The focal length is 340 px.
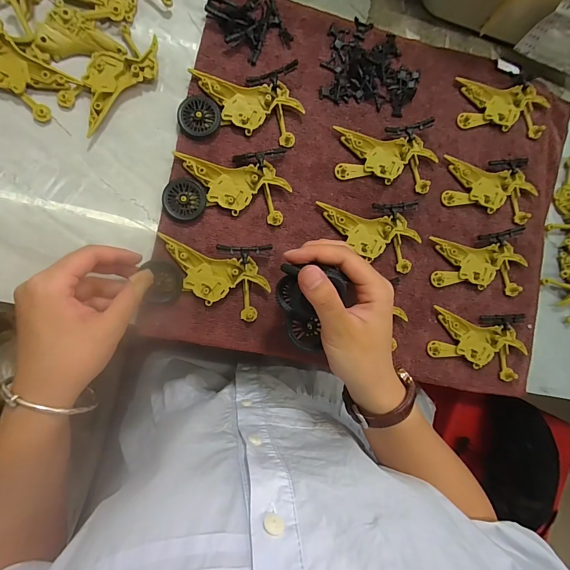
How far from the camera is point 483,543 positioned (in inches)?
8.02

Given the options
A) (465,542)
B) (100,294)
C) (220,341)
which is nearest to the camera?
(465,542)

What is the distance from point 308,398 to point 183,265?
7.29 inches

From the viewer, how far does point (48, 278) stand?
0.736 feet

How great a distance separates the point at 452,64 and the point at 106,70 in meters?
0.338

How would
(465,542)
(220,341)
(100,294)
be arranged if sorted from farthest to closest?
(220,341)
(100,294)
(465,542)

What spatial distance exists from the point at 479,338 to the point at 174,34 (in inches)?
16.41

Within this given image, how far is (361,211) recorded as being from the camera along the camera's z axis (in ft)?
1.120

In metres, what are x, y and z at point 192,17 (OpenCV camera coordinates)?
(-0.087, -0.252, 0.324)

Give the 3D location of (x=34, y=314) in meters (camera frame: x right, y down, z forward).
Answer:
(-0.159, 0.019, 0.218)

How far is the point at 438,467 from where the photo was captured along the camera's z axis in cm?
27.9

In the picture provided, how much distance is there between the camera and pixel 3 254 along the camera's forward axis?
29.5 centimetres

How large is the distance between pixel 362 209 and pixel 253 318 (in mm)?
151

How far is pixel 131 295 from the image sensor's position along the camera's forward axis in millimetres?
263

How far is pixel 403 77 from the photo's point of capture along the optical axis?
34.5cm

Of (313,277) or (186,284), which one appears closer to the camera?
(313,277)

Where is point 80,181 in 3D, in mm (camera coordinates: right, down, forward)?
(-181, -92, 304)

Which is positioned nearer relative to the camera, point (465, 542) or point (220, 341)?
point (465, 542)

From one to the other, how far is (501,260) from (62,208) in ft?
1.384

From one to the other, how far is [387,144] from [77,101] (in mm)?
287

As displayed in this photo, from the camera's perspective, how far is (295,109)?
12.89 inches

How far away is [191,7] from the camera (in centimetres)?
32.4

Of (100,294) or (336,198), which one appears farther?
(336,198)
